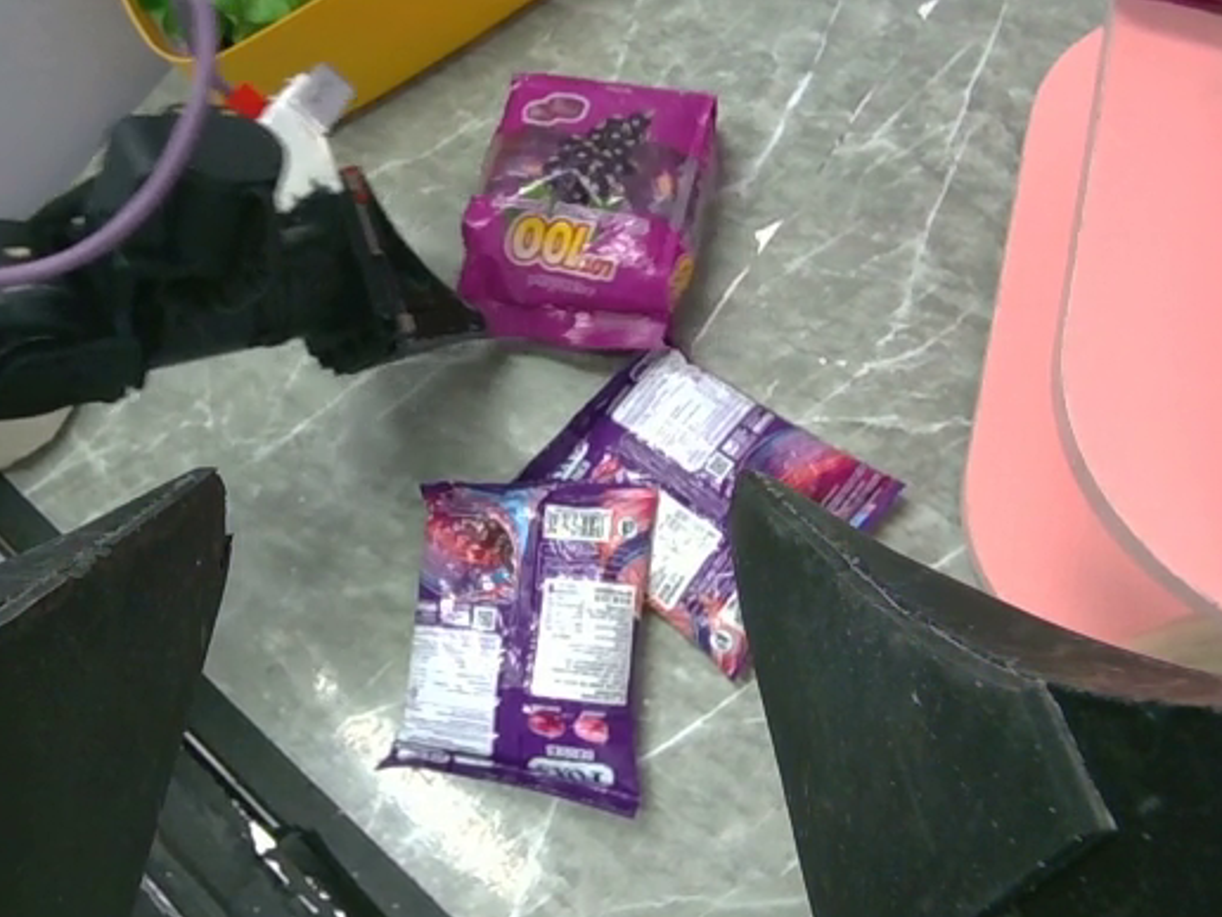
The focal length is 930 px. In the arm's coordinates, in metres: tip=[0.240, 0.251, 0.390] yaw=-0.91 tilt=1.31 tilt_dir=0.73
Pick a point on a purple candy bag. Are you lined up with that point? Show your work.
Purple candy bag: pixel (534, 567)
Where the gripper would land if lowered vertically: (698, 709)
Gap right in the picture ~ -0.078 m
Gap up in the picture ~ 0.071 m
Picture right, in the arm's axes = (cos(yaw), sin(yaw)) = (cos(-0.91), sin(-0.91)) = (0.614, -0.790)
Picture up, in the arm's axes = (-sin(yaw), cos(yaw)) = (0.790, 0.614)
Move = gap right * picture right + gap up * picture up = -0.078 * (0.614, -0.790) + 0.071 * (0.790, 0.614) = (0.008, 0.105) m
Target = tip + move = (0.240, 0.251) + (0.008, 0.105) = (0.248, 0.356) m
Length of the move = sqrt(0.008**2 + 0.105**2) = 0.105 m
Lined up (within 0.02 m)? 0.105 >= 0.02, so no
